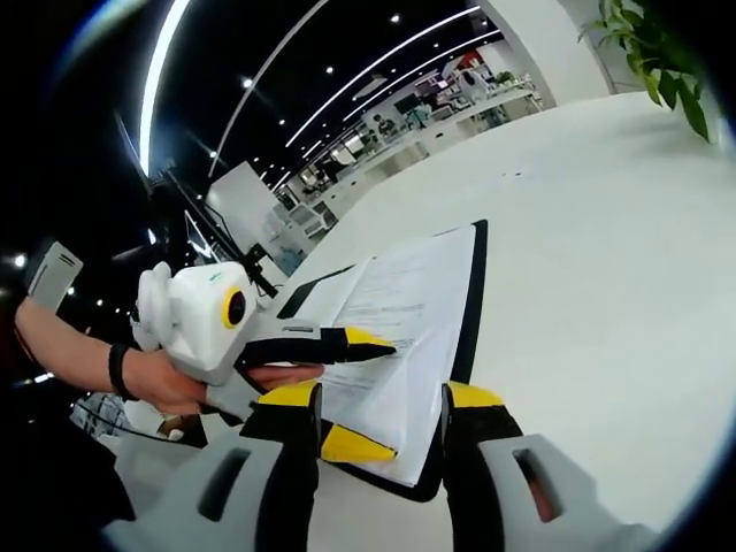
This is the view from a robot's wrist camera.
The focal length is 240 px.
the point at (219, 280) vs the point at (439, 163) nearer = point at (219, 280)
depth of the point at (222, 355) (cm) = 13
farthest of the point at (225, 190) and the point at (514, 406) = point at (225, 190)
the point at (242, 382) camera depth (cm) = 14
real distance the point at (219, 280) to the point at (514, 406) (cm) = 20
depth reading for the point at (421, 175) (cm) = 73
